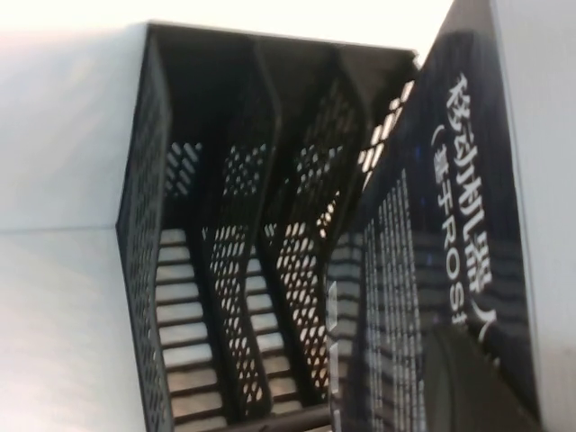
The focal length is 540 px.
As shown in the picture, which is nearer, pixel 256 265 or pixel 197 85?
pixel 197 85

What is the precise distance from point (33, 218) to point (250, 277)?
245 millimetres

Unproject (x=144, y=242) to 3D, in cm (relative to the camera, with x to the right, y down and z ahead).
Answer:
(-12.5, 1.7, 48.6)

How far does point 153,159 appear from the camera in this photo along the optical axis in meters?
0.441

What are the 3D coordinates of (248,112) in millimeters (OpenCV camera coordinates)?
(-32, -99, 481)

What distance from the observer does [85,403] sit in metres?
0.516

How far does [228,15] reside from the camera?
448 millimetres

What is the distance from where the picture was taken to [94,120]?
0.499 m

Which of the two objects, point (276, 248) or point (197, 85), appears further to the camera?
point (276, 248)

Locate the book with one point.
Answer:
(450,271)

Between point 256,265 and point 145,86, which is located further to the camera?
point 256,265

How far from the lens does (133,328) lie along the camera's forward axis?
556 mm

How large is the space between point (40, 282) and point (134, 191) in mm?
155

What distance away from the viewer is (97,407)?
517 millimetres

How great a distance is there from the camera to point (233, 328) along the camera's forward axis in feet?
1.788

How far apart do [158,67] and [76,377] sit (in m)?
0.307

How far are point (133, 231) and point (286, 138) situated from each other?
0.180 meters

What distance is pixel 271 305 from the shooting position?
632 millimetres
